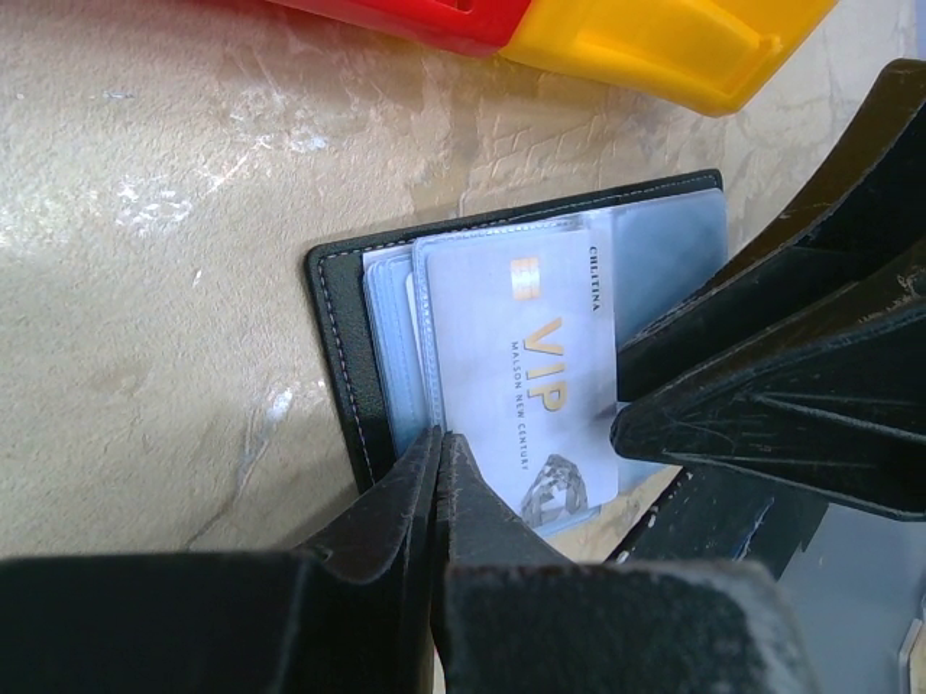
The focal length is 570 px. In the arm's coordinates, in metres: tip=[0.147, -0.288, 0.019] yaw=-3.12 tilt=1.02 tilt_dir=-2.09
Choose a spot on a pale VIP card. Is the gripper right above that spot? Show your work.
Pale VIP card: pixel (523, 304)
Spot straight below the gripper: (421, 440)
Offset right in the picture ≈ 0.020 m
Offset up in the picture ≈ 0.038 m
Picture right, in the arm's axes = (cos(yaw), sin(yaw)) = (cos(-3.12), sin(-3.12)) = (-1.000, -0.022)
Picture up, in the arm's axes = (-sin(yaw), cos(yaw)) = (0.022, -1.000)
Move = offset right × picture right + offset up × picture up = 0.020 × (-1.000, -0.022) + 0.038 × (0.022, -1.000) = (-0.019, -0.038) m
Target = tip + move = (0.147, -0.288) + (-0.019, -0.038) = (0.128, -0.326) m
Distance to move = √((-0.019)² + (-0.038)²) = 0.042 m
Lined up (within 0.02 m)? 0.042 ≥ 0.02, so no
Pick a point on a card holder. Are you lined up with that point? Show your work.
Card holder: pixel (333, 263)
Spot straight below the gripper: (421, 440)
Offset right in the picture ≈ -0.028 m
Offset up in the picture ≈ 0.046 m
Picture right, in the arm's axes = (cos(yaw), sin(yaw)) = (cos(-3.12), sin(-3.12)) = (-1.000, -0.022)
Picture up, in the arm's axes = (-sin(yaw), cos(yaw)) = (0.022, -1.000)
Move = offset right × picture right + offset up × picture up = -0.028 × (-1.000, -0.022) + 0.046 × (0.022, -1.000) = (0.029, -0.045) m
Target = tip + move = (0.147, -0.288) + (0.029, -0.045) = (0.176, -0.333) m
Distance to move = √(0.029² + (-0.045)²) = 0.054 m
Lined up (within 0.02 m)? 0.054 ≥ 0.02, so no
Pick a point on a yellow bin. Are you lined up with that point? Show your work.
Yellow bin: pixel (702, 54)
Spot straight below the gripper: (421, 440)
Offset right in the picture ≈ 0.075 m
Offset up in the picture ≈ 0.114 m
Picture right, in the arm's axes = (cos(yaw), sin(yaw)) = (cos(-3.12), sin(-3.12)) = (-1.000, -0.022)
Picture up, in the arm's axes = (-sin(yaw), cos(yaw)) = (0.022, -1.000)
Move = offset right × picture right + offset up × picture up = 0.075 × (-1.000, -0.022) + 0.114 × (0.022, -1.000) = (-0.072, -0.116) m
Target = tip + move = (0.147, -0.288) + (-0.072, -0.116) = (0.075, -0.404) m
Distance to move = √((-0.072)² + (-0.116)²) = 0.137 m
Lined up (within 0.02 m)? 0.137 ≥ 0.02, so no
